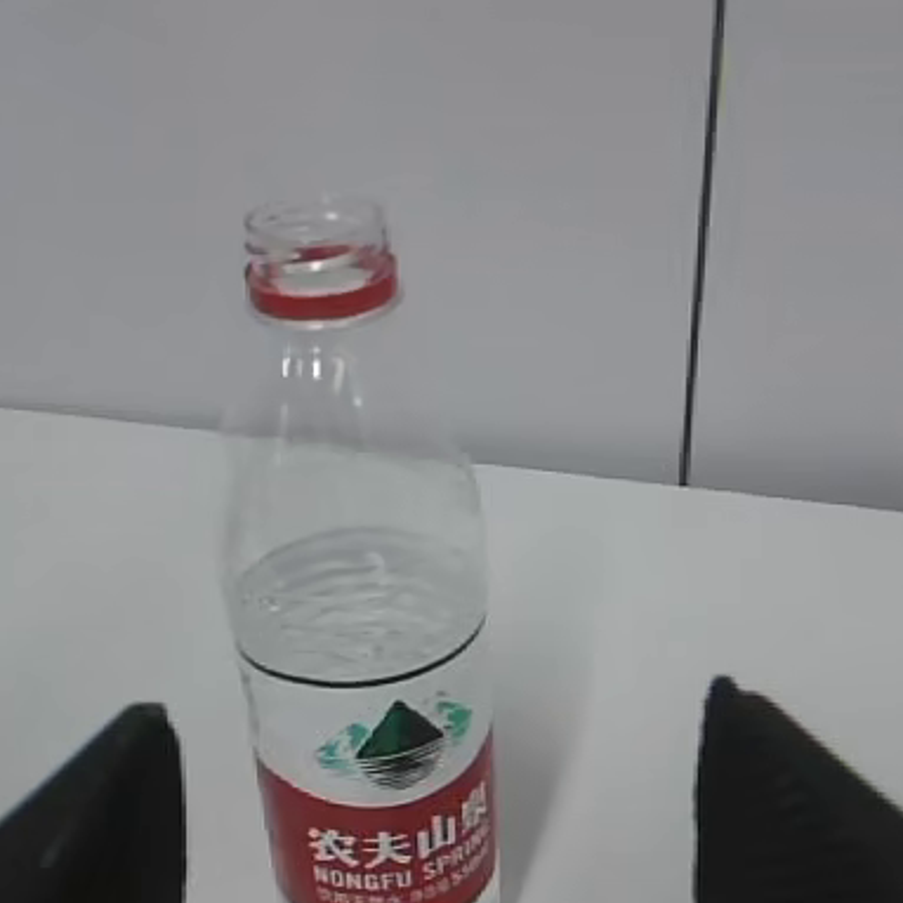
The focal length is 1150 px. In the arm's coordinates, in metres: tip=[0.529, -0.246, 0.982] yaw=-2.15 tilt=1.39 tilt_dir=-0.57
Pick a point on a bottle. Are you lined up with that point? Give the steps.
Bottle: at (368, 710)
Spot straight below the gripper: below the picture
Error right in the picture ~ -0.015 m
Error up in the picture ~ 0.113 m
Picture right, in the arm's axes = (cos(yaw), sin(yaw)) = (cos(-2.15), sin(-2.15)) = (-0.547, -0.837)
Picture up, in the arm's axes = (-sin(yaw), cos(yaw)) = (0.837, -0.547)
Move = error right * picture right + error up * picture up = -0.015 * (-0.547, -0.837) + 0.113 * (0.837, -0.547) = (0.103, -0.049) m
New position = tip + move = (0.529, -0.246) + (0.103, -0.049) = (0.632, -0.295) m
Length of the move = sqrt(0.103**2 + (-0.049)**2) = 0.114 m
Lined up (within 0.02 m)? 0.114 >= 0.02, so no
